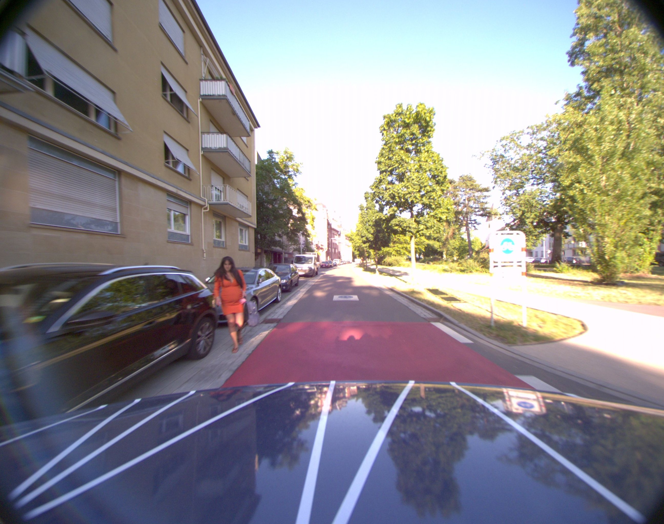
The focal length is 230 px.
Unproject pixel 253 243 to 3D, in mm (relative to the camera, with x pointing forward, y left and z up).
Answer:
(21194, 7204, 1927)

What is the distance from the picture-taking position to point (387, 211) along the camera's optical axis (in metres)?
11.7

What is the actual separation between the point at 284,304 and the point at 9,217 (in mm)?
7063

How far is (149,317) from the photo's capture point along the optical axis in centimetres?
289

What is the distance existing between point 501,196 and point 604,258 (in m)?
32.1

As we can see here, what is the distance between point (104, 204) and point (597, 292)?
17.4 metres

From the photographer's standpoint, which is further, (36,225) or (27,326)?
(36,225)

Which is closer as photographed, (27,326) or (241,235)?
(27,326)

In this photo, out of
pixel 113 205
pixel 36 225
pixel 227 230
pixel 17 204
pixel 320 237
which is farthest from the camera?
pixel 320 237

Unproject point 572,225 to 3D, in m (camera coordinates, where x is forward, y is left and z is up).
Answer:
(11.01, -11.30, 1.84)

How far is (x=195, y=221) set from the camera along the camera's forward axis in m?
12.0

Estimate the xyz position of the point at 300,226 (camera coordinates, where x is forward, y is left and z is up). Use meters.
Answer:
(24.08, 3.35, 3.98)

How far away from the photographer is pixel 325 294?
11386 millimetres

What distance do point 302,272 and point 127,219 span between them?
46.0 feet

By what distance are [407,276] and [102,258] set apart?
18.9 m

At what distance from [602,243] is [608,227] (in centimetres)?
83

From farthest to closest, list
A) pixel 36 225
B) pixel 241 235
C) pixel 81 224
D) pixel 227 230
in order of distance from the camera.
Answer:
pixel 241 235, pixel 227 230, pixel 81 224, pixel 36 225

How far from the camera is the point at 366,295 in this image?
1050cm

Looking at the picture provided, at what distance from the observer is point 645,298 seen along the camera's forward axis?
24.7 ft

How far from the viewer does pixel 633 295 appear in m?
8.01

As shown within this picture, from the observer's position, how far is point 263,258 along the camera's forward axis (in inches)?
970

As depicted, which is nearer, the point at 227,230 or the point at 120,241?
the point at 120,241

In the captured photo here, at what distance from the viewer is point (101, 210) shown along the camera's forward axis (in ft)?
23.7
